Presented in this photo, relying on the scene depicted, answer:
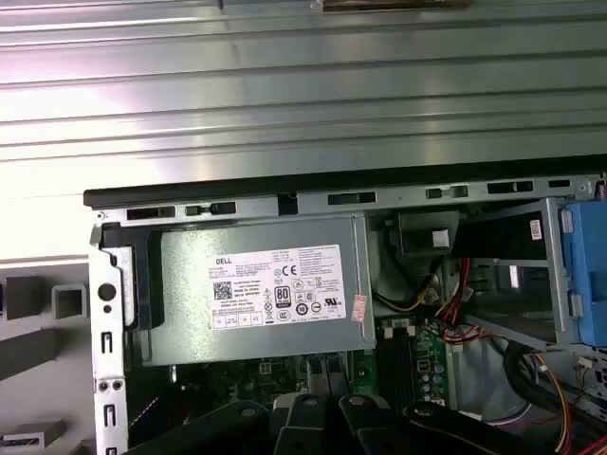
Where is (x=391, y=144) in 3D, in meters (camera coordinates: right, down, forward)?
(0.090, -0.090, 0.385)

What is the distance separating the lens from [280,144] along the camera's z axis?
382 mm

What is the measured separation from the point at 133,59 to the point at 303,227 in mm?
301

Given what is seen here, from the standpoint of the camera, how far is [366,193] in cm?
21.1

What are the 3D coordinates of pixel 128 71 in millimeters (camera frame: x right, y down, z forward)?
(-181, -166, 384)

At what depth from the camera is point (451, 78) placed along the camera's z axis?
39.0 cm

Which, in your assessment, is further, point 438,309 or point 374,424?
point 438,309

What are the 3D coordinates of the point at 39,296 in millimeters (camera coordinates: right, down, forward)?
(-256, 62, 360)

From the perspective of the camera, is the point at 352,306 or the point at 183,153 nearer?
the point at 352,306

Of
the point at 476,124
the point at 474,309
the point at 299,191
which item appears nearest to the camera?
the point at 299,191

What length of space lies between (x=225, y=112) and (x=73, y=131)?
0.511 feet

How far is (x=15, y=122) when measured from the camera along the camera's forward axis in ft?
1.242

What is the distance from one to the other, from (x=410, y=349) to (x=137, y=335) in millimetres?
243

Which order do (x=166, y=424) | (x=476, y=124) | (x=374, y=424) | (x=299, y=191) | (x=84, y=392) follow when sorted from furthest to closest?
(x=476, y=124) > (x=84, y=392) > (x=166, y=424) > (x=299, y=191) > (x=374, y=424)

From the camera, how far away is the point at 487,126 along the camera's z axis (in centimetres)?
38.8

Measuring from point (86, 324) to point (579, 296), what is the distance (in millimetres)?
400

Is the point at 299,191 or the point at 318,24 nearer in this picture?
the point at 299,191

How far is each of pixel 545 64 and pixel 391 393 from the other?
14.76 inches

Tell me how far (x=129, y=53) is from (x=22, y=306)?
26.9 centimetres

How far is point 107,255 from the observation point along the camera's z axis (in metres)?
0.201

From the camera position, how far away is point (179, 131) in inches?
15.00

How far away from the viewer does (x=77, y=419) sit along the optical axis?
1.162 ft

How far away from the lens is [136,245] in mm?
205
